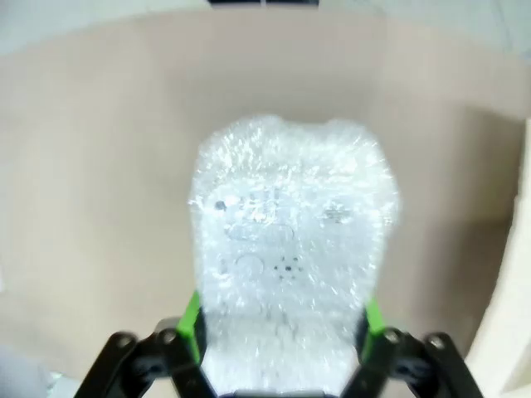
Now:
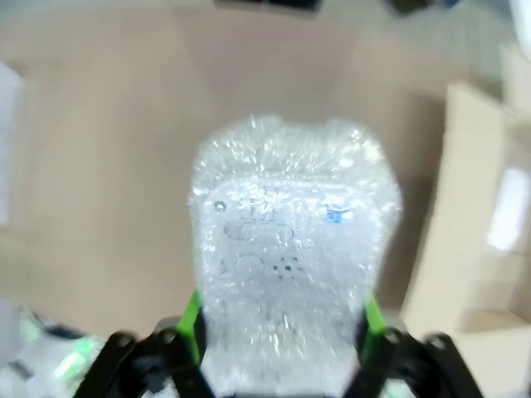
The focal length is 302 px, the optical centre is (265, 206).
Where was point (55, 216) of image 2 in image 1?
[47, 288]
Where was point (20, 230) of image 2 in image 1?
[18, 298]
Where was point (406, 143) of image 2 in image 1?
[461, 178]
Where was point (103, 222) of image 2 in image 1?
[96, 297]
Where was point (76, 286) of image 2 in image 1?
[85, 354]
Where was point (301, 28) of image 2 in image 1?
[308, 22]
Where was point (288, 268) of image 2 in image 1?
moved
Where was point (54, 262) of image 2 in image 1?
[58, 331]
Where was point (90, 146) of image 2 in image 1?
[62, 213]
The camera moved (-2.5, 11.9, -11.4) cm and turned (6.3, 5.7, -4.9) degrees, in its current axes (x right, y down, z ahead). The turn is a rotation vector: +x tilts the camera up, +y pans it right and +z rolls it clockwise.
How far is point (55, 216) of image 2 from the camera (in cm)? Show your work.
Same point in image 1: (47, 288)
Lens distortion: too large to triangulate
Depth ~ 43.9 cm
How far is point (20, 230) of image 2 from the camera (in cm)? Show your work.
Same point in image 1: (18, 298)
Lens distortion: too large to triangulate
Depth ~ 44.0 cm
